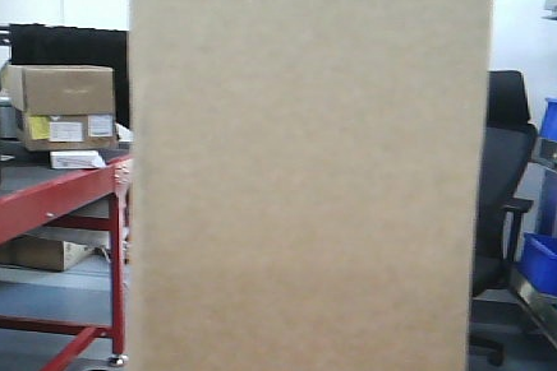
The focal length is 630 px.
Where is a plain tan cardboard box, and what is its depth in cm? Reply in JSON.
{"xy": [309, 109], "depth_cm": 8.1}
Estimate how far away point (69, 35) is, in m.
2.374
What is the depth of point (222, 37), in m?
0.080
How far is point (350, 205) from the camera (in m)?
0.082
